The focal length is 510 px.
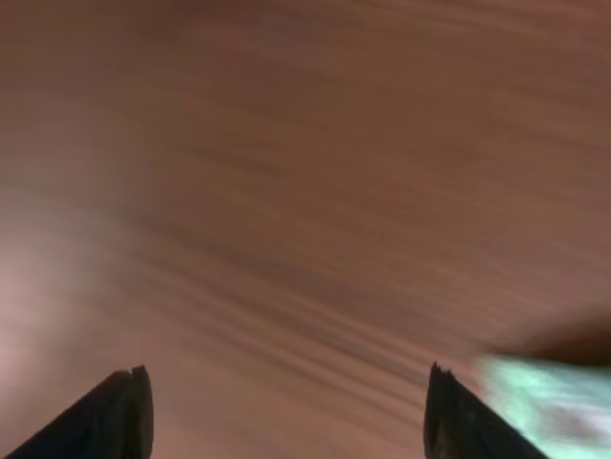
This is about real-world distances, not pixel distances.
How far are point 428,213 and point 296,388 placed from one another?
0.10 m

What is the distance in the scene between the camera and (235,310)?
0.25m

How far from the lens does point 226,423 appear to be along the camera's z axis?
0.859 ft

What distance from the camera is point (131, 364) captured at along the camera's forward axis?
0.27 meters

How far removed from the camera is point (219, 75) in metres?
0.24

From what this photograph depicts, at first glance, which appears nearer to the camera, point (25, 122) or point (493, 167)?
point (493, 167)

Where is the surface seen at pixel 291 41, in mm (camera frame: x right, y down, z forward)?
(-7, -85, 226)

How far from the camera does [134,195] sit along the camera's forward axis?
0.852 ft

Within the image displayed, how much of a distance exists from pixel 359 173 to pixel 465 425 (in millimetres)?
158

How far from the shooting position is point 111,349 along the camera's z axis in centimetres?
27.7

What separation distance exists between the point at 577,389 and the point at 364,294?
0.300ft

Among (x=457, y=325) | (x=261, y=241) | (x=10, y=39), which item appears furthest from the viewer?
(x=10, y=39)

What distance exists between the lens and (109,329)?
275mm

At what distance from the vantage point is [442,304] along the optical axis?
222mm

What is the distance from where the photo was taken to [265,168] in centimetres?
23.7

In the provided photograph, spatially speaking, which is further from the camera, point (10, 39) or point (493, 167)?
point (10, 39)

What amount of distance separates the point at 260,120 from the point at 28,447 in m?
0.19

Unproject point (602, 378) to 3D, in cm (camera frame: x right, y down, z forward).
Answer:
(11.7, 5.9, 20.7)

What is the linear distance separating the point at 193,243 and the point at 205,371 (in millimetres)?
67

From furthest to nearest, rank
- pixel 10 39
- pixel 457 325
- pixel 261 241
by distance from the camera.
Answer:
pixel 10 39 → pixel 261 241 → pixel 457 325

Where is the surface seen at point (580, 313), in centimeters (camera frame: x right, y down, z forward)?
(10.9, 3.3, 20.7)

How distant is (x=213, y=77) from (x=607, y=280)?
7.46 inches
